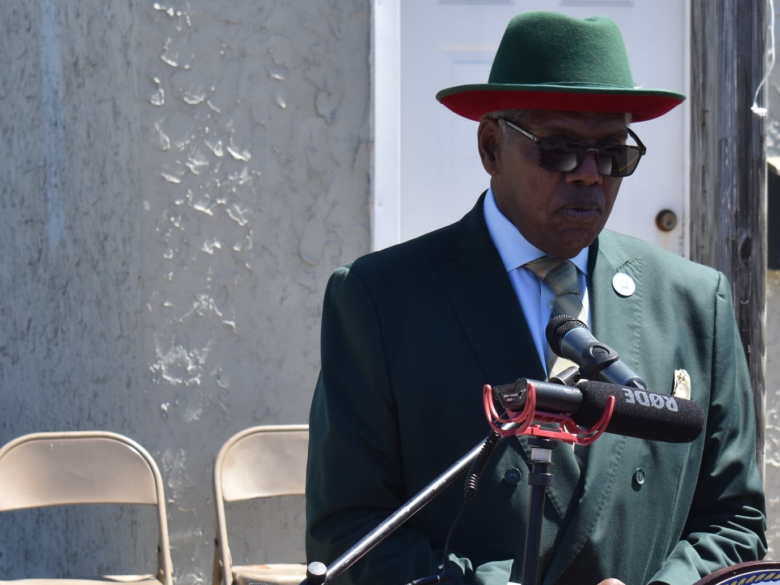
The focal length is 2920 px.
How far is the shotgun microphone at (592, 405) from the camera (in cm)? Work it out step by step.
Edges: (484, 392), (704, 418)
True span parallel to the image plane ≈ 27.0 cm
Span in pixels = √((704 − 484)² + (418 − 392)²) = 222 px
Distance = focal length × true span / span in pixels = 2920 × 27.0 / 222 = 355.1 cm
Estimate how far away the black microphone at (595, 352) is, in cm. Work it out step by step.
Edges: (560, 315), (644, 390)
True span parallel to the image plane ≈ 14.9 cm
Span in pixels = √((644 − 560)² + (390 − 315)²) = 113 px
Distance = focal length × true span / span in pixels = 2920 × 14.9 / 113 = 385.0 cm
